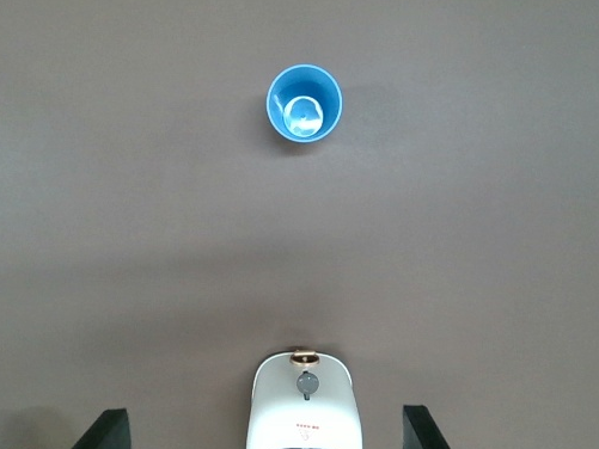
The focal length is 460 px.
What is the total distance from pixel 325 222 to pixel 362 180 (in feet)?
0.245

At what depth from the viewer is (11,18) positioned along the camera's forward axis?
604 mm

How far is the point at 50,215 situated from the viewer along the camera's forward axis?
63.0cm

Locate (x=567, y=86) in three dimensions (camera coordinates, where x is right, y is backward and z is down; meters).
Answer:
(0.349, -0.608, -0.180)

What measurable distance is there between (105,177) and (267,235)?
0.759ft

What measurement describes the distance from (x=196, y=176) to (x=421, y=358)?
15.90 inches

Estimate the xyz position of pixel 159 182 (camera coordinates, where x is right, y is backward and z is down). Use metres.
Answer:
(-0.188, -0.625, -0.057)

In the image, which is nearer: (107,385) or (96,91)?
(96,91)

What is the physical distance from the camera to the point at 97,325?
0.646m

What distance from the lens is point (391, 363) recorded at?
65.0 centimetres

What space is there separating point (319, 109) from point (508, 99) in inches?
9.76

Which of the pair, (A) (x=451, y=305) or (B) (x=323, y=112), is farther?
(A) (x=451, y=305)

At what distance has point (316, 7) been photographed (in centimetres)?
60.2

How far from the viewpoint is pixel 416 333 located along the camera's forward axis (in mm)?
645

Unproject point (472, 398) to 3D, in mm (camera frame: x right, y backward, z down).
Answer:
(250, -654, 251)

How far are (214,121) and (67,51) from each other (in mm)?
210

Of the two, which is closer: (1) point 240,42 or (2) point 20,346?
(1) point 240,42

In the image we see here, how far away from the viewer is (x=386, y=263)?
0.635 meters

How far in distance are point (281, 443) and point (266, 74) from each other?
1.473ft

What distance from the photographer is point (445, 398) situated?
2.148 feet

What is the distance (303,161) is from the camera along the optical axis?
2.040 feet
